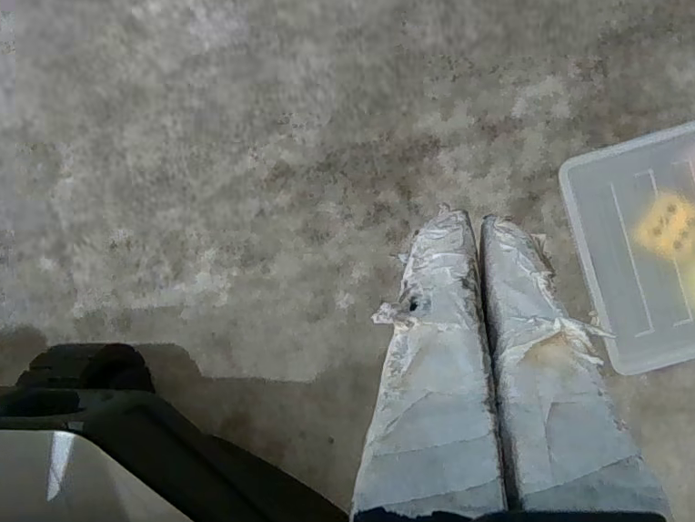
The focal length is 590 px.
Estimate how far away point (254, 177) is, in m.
0.57
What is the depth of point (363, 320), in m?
0.58
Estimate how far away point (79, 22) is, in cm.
56.6
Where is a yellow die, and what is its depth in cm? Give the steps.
Position in the image: (671, 226)
Opposite edges: (654, 252), (691, 203)
Span in pixels = sqrt((691 - 654)^2 + (252 - 203)^2) = 61 px
True span: about 5.1 cm
Depth = focal length * true span / span in pixels = 590 * 5.1 / 61 = 49.3 cm
